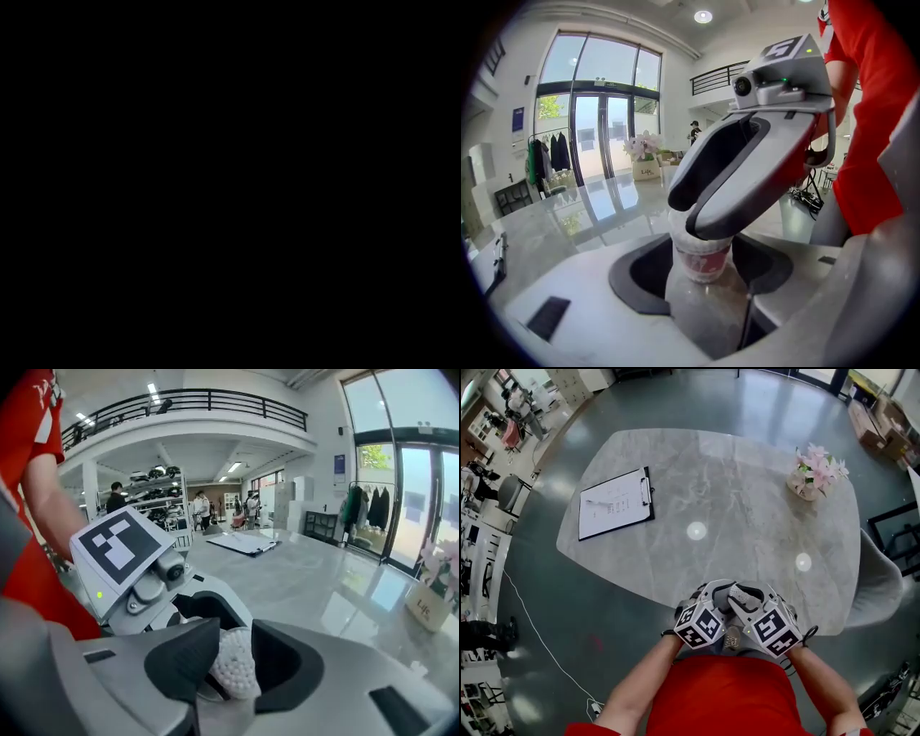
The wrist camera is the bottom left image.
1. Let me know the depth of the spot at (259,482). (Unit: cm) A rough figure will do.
about 482 cm
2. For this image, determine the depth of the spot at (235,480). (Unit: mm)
about 4830 mm
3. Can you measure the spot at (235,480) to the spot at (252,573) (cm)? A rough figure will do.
about 550 cm
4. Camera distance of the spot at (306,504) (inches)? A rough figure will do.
about 99 in
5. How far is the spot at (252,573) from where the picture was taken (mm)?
about 302 mm
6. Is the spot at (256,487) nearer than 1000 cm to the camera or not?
yes
